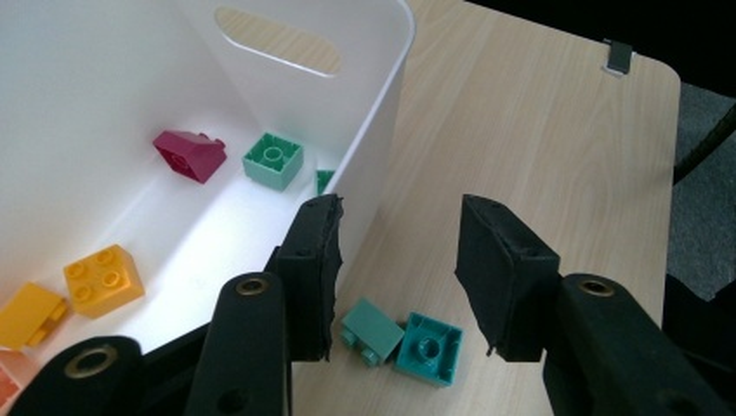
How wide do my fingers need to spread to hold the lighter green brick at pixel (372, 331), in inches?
Maybe 1.2 in.

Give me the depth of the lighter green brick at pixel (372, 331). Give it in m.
The lighter green brick at pixel (372, 331) sits about 0.207 m away.

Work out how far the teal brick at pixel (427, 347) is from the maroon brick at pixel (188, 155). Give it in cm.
My estimate is 20.0 cm.

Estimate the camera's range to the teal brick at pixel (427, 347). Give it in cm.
I'd say 22.1 cm.

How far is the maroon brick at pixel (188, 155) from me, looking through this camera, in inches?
The maroon brick at pixel (188, 155) sits about 10.1 in away.

